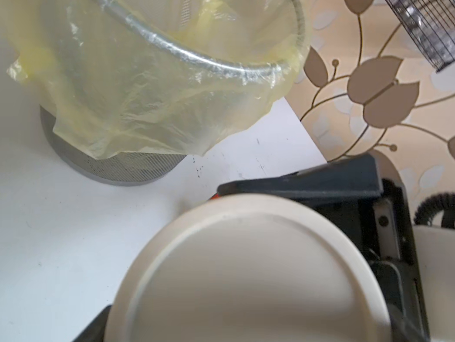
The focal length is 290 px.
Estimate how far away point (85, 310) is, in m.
0.330
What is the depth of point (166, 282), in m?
0.080
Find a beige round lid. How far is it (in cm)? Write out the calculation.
Location: (248, 326)
Opposite edges: (113, 305), (385, 305)
Span in the image = 385 - 113 = 272 px
Actual span ≈ 7.5 cm
Distance = focal length × actual span / span in the image = 290 × 7.5 / 272 = 8.0 cm
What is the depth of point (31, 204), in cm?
34.4
